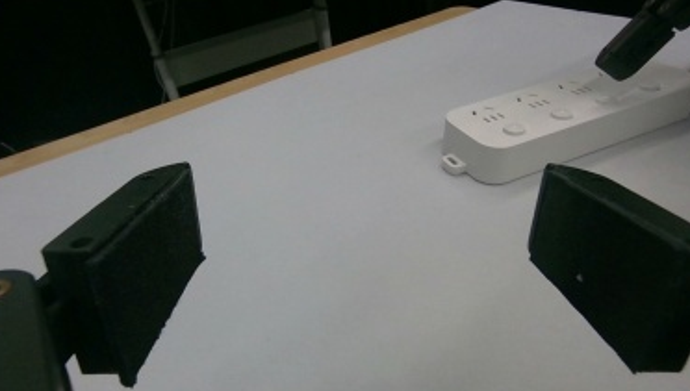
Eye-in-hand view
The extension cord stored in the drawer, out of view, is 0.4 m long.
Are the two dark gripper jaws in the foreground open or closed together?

The jaws are open, with a wide gap between them.

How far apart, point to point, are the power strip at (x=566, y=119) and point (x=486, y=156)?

69 mm

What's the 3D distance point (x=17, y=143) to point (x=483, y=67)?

1764 mm

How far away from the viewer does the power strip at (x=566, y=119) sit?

291 mm

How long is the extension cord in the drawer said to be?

0.4 m

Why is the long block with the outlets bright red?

It isn't red; the block with the outlets is white.

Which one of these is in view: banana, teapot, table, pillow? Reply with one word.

Table

